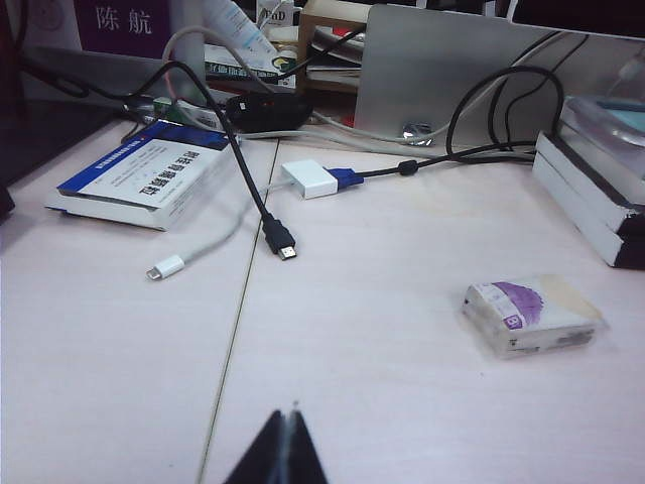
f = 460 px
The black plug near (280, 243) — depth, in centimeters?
38.1 cm.

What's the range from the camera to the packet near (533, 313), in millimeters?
305 mm.

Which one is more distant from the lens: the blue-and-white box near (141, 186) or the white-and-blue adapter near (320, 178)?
The white-and-blue adapter.

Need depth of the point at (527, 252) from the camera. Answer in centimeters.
42.6 cm.

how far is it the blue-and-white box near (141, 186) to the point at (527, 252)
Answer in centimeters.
35.7 cm.

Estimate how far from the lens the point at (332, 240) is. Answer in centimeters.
41.0 cm.

